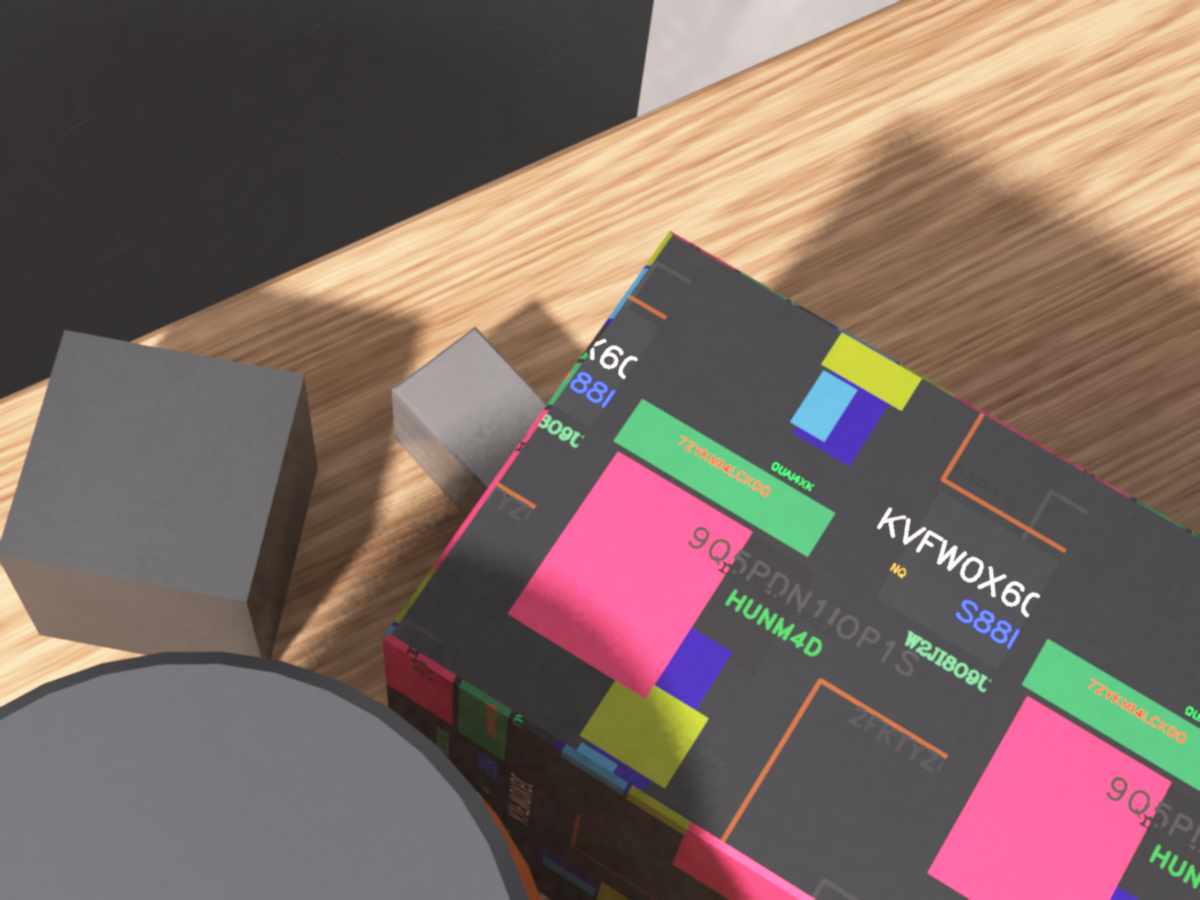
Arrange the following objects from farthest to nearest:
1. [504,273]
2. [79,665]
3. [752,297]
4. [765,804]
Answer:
[504,273] → [79,665] → [752,297] → [765,804]

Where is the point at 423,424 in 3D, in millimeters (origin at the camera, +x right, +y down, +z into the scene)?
(-28, -4, 346)

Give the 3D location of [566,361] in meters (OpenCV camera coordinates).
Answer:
(-0.006, -0.015, 0.374)

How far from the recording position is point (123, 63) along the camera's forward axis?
2.442ft

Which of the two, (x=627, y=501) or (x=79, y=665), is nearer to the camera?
(x=627, y=501)

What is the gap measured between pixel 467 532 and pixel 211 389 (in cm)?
7.1

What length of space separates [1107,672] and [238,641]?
0.435 ft

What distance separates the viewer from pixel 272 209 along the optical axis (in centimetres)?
88.0

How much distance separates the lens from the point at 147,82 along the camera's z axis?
29.96 inches

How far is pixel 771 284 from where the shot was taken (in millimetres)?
382

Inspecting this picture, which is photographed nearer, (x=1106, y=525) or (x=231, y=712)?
(x=231, y=712)

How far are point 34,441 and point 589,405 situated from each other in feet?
0.301

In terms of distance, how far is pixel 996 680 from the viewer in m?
0.270

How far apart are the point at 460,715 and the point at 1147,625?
8.6 cm

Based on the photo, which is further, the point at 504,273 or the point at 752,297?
the point at 504,273

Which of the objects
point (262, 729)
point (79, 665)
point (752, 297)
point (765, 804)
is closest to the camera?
point (262, 729)

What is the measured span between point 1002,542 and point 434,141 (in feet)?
2.124

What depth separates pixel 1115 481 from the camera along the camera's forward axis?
0.371 m

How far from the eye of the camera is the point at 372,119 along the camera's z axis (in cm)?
85.9

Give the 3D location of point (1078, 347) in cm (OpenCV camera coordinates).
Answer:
(8.3, -1.8, 38.1)

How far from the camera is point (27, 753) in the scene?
8.79 inches

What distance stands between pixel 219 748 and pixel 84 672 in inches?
0.66

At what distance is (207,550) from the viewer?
0.318 m
